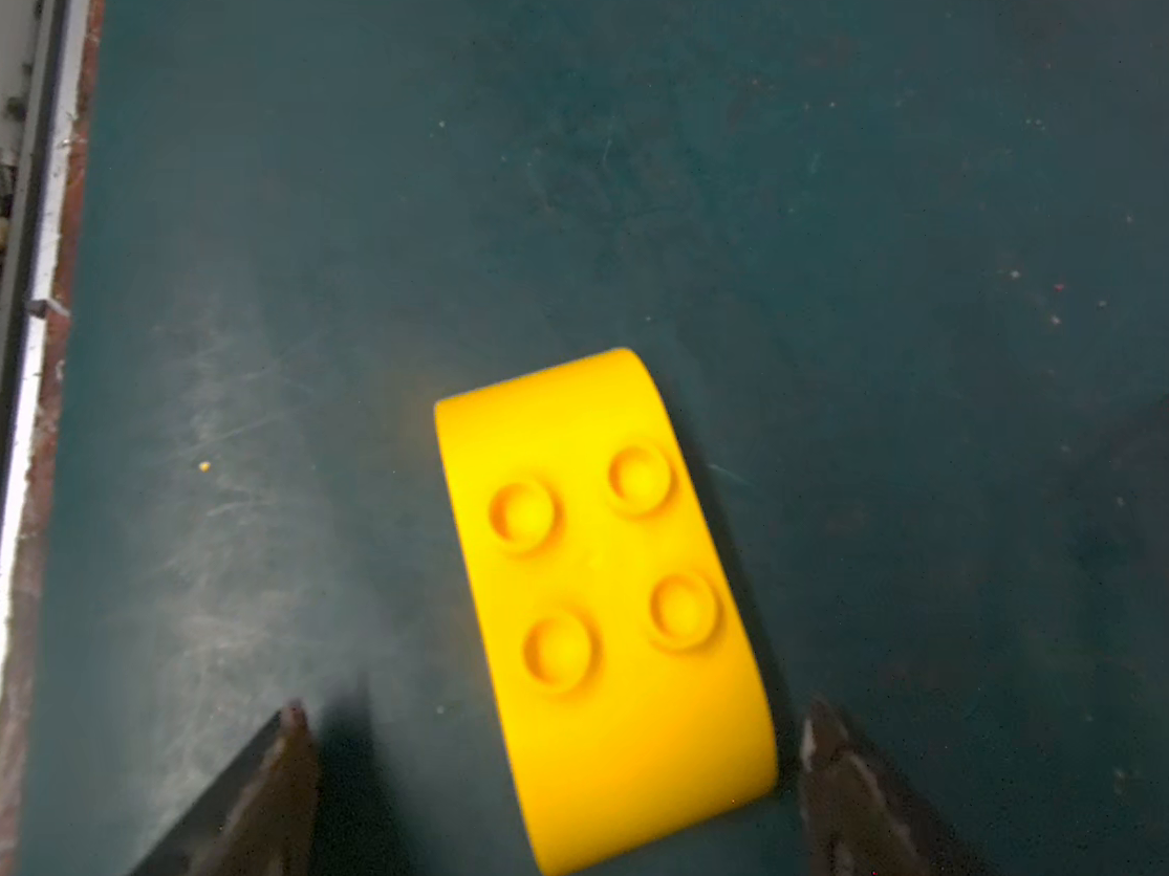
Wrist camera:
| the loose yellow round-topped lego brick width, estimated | 3.2 centimetres |
